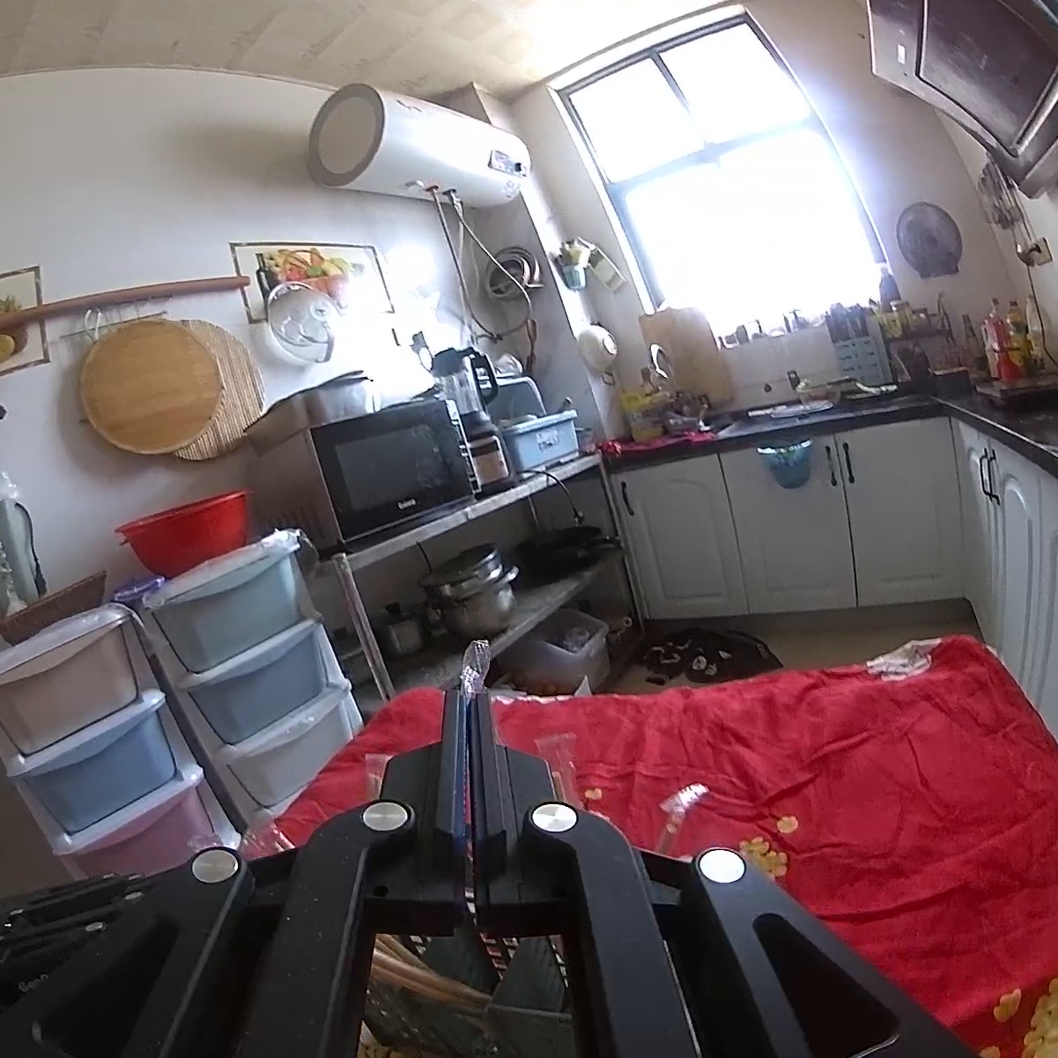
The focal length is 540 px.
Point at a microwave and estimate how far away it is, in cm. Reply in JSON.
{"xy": [345, 479], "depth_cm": 112.4}
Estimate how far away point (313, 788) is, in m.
0.62
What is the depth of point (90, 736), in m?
0.73
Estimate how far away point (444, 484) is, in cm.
129.6
